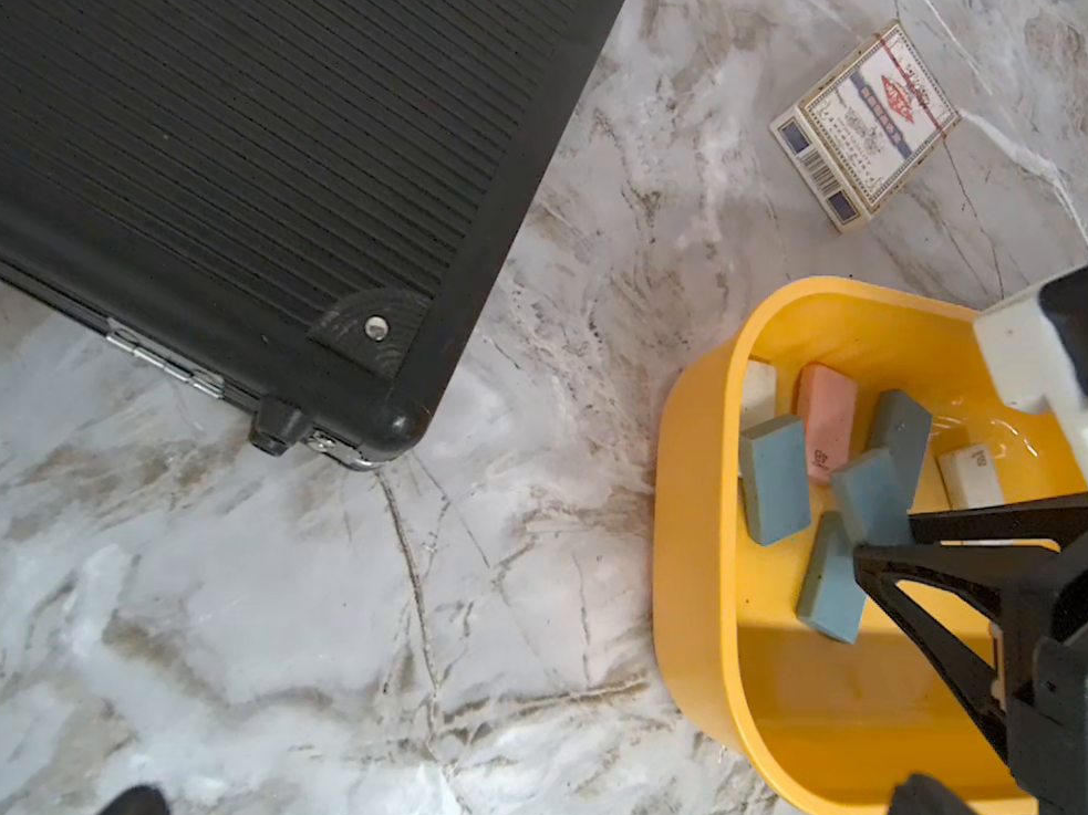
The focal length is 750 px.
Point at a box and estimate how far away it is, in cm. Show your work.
Pixel: (879, 114)
Edge pixels: (826, 77), (908, 174)
Span in the image = sqrt((908 - 826)**2 + (174 - 77)**2) = 127 px
Real span ~ 5.7 cm
Depth = focal length * real span / span in the image = 750 * 5.7 / 127 = 33.7 cm
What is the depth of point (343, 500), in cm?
25.0
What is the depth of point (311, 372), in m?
0.192
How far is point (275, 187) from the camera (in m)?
0.198
